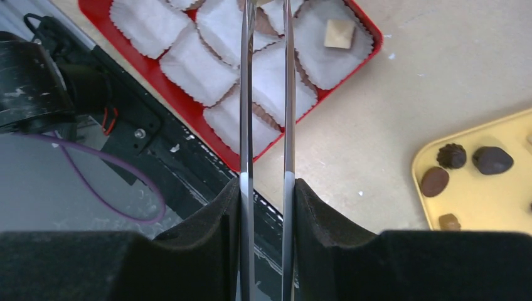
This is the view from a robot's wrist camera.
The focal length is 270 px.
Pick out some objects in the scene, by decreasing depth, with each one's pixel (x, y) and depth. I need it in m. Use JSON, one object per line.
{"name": "white paper liner", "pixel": [223, 118], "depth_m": 0.341}
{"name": "white paper liner", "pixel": [189, 64], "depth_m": 0.331}
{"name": "white paper liner", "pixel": [151, 27], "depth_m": 0.322}
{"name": "white paper liner", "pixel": [268, 81], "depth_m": 0.317}
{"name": "red tray", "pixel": [197, 121], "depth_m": 0.315}
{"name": "yellow tray", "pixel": [503, 202], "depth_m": 0.313}
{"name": "white paper liner", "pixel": [219, 22], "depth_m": 0.305}
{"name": "dark brown chocolate", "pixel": [435, 180], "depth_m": 0.302}
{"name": "white paper liner", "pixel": [325, 68], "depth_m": 0.296}
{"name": "dark brown chocolate", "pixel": [451, 156], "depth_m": 0.295}
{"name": "dark brown chocolate", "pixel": [489, 160], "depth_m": 0.283}
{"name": "beige square block", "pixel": [339, 34], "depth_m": 0.278}

